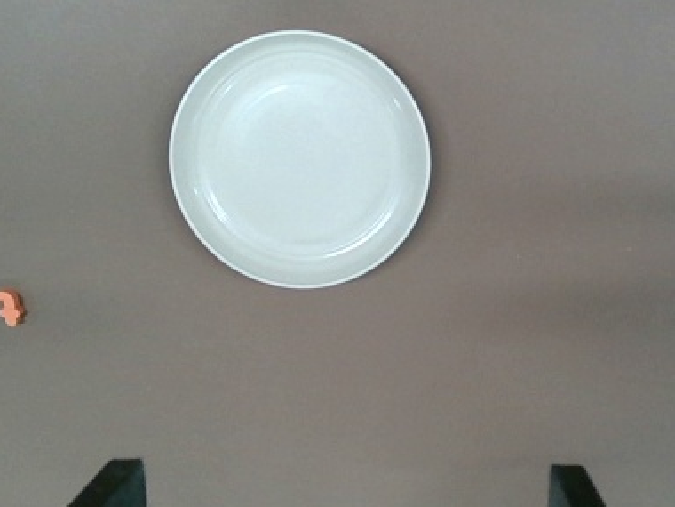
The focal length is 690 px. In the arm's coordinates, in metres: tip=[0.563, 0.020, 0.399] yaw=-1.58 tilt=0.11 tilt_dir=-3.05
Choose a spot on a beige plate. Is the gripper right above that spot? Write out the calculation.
Beige plate: at (301, 159)
Spot straight below the gripper: (374, 190)
Gap right in the picture ~ -0.057 m
Gap up in the picture ~ 0.026 m
Picture right, in the arm's axes = (cos(yaw), sin(yaw)) = (cos(-1.58), sin(-1.58)) = (-0.009, -1.000)
Picture up, in the arm's axes = (-sin(yaw), cos(yaw)) = (1.000, -0.009)
Move = gap right * picture right + gap up * picture up = -0.057 * (-0.009, -1.000) + 0.026 * (1.000, -0.009) = (0.027, 0.057) m
New position = tip + move = (0.563, 0.020) + (0.027, 0.057) = (0.590, 0.077) m
Length of the move = sqrt(0.027**2 + 0.057**2) = 0.063 m
Lined up (within 0.02 m)? 0.063 >= 0.02, so no
